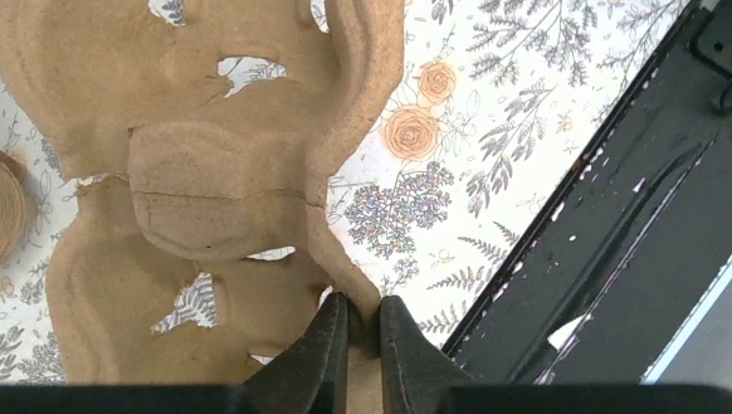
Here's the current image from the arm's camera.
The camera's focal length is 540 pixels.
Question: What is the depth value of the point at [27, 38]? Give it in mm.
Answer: 134 mm

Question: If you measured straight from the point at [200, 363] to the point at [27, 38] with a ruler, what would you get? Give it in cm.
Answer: 10.3 cm

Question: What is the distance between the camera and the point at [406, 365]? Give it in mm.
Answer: 90 mm

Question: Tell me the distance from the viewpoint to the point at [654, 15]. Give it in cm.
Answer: 38.5 cm

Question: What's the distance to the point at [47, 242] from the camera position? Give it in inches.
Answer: 16.4 in

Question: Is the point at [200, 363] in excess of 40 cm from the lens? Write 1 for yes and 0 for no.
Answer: 0

